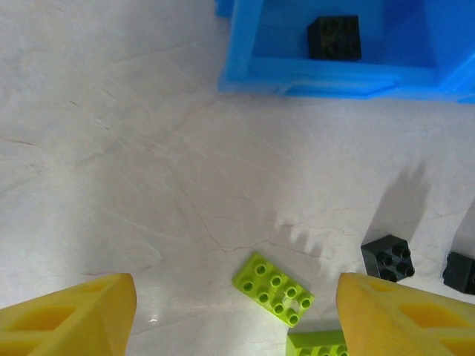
If we cropped this photo down to only its left half, would the part of the blue tray at pixel [418, 42] still be in it?
A. yes
B. no
B. no
In photo terms, if a rope tied to the blue tray at pixel [418, 42] is pulled leftwards, does the blue tray at pixel [418, 42] move away from the centre or toward the centre?
A. away from the centre
B. toward the centre
B. toward the centre
